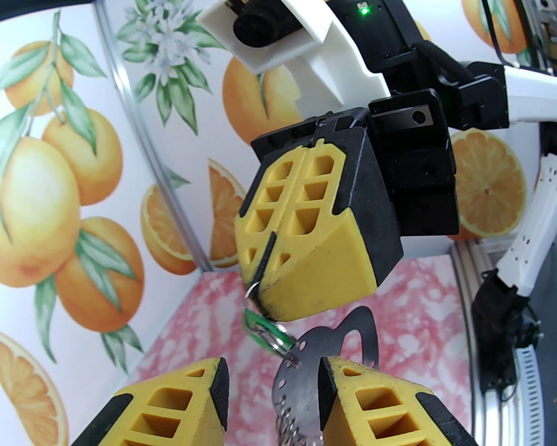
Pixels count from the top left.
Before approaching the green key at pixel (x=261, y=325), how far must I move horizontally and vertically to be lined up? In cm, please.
0.2 centimeters to the right and 1.1 centimeters up in the gripper's frame.
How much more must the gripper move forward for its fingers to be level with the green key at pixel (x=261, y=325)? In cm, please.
Approx. 0.6 centimeters.
